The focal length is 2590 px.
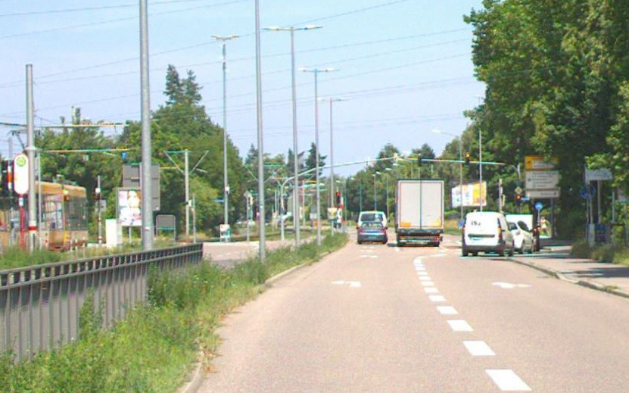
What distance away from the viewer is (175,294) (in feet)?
99.8

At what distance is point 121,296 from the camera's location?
29153 mm

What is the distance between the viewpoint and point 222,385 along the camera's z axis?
2285 centimetres

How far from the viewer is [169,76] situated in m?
41.9

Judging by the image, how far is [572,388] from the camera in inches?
893
